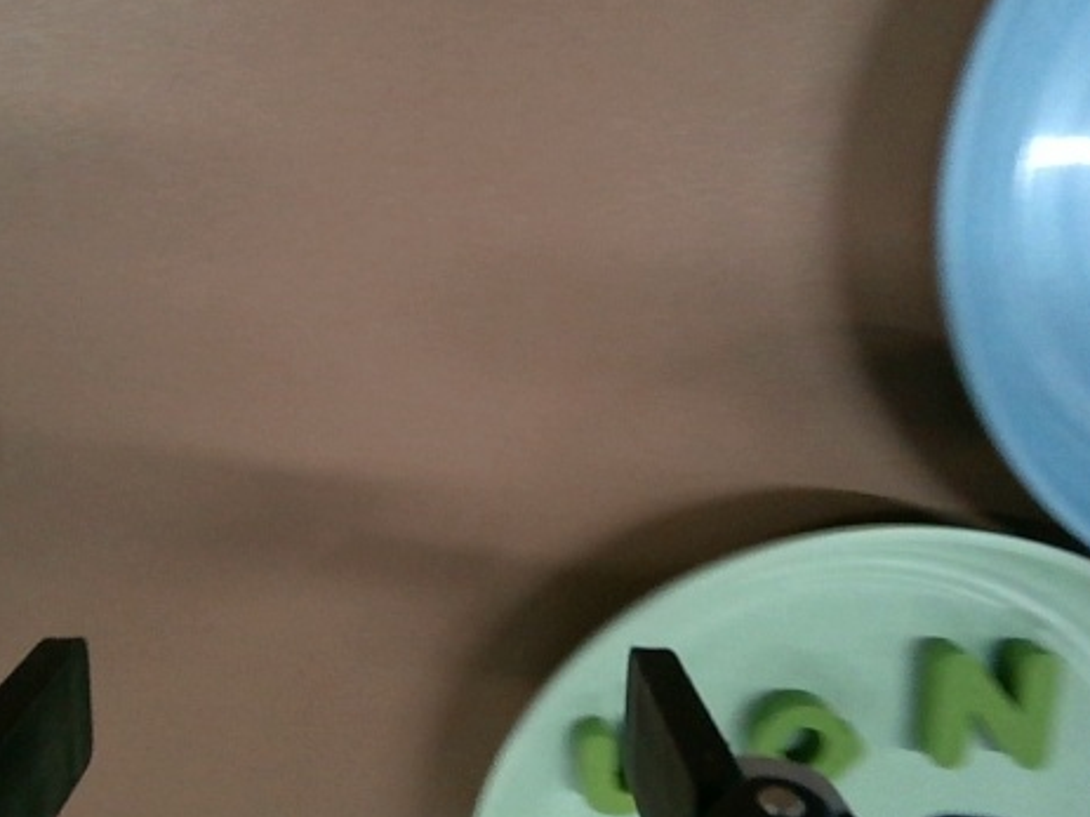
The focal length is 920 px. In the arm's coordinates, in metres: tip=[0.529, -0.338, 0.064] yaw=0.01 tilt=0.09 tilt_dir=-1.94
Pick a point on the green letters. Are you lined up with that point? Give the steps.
Green letters: pixel (985, 700)
Going straight down, the gripper lands at: (385, 542)
Error right in the picture ≈ 0.146 m
Error up in the picture ≈ -0.035 m
Picture right, in the arm's axes = (cos(yaw), sin(yaw)) = (cos(0.01), sin(0.01)) = (1.000, 0.010)
Picture up, in the arm's axes = (-sin(yaw), cos(yaw)) = (-0.010, 1.000)
Move = error right * picture right + error up * picture up = 0.146 * (1.000, 0.010) + (-0.035) * (-0.010, 1.000) = (0.146, -0.034) m
Target = tip + move = (0.529, -0.338) + (0.146, -0.034) = (0.675, -0.372) m
Length of the move = sqrt(0.146^2 + (-0.034)^2) = 0.150 m
Lined up (within 0.02 m)? 0.150 >= 0.02, so no
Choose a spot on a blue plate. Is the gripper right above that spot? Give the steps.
Blue plate: pixel (1072, 241)
Going straight down, the gripper lands at: (385, 542)
Error right in the picture ≈ 0.157 m
Error up in the picture ≈ 0.075 m
Picture right, in the arm's axes = (cos(yaw), sin(yaw)) = (cos(0.01), sin(0.01)) = (1.000, 0.010)
Picture up, in the arm's axes = (-sin(yaw), cos(yaw)) = (-0.010, 1.000)
Move = error right * picture right + error up * picture up = 0.157 * (1.000, 0.010) + 0.075 * (-0.010, 1.000) = (0.156, 0.077) m
Target = tip + move = (0.529, -0.338) + (0.156, 0.077) = (0.685, -0.261) m
Length of the move = sqrt(0.156^2 + 0.077^2) = 0.174 m
Lined up (within 0.02 m)? 0.174 >= 0.02, so no
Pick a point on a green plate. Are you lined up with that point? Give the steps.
Green plate: pixel (834, 594)
Going straight down, the gripper lands at: (385, 542)
Error right in the picture ≈ 0.109 m
Error up in the picture ≈ -0.009 m
Picture right, in the arm's axes = (cos(yaw), sin(yaw)) = (cos(0.01), sin(0.01)) = (1.000, 0.010)
Picture up, in the arm's axes = (-sin(yaw), cos(yaw)) = (-0.010, 1.000)
Move = error right * picture right + error up * picture up = 0.109 * (1.000, 0.010) + (-0.009) * (-0.010, 1.000) = (0.109, -0.008) m
Target = tip + move = (0.529, -0.338) + (0.109, -0.008) = (0.638, -0.346) m
Length of the move = sqrt(0.109^2 + (-0.008)^2) = 0.109 m
Lined up (within 0.02 m)? 0.109 >= 0.02, so no
